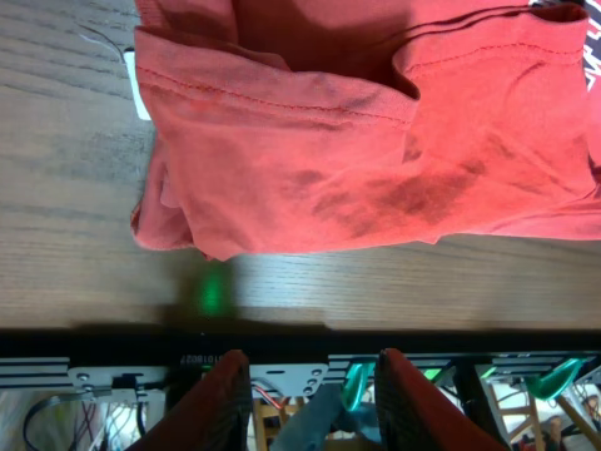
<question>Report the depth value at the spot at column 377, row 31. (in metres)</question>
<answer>It's 0.17 m away.</answer>
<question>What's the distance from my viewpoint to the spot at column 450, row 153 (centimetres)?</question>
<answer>It's 21 cm away.</answer>
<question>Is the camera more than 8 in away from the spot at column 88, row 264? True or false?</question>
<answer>True</answer>
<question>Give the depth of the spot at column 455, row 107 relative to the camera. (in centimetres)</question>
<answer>The spot at column 455, row 107 sits about 19 cm away.</answer>
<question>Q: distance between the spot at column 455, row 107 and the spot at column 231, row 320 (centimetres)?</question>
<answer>Best guess: 23 cm.</answer>
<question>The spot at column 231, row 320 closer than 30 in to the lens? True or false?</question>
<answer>True</answer>
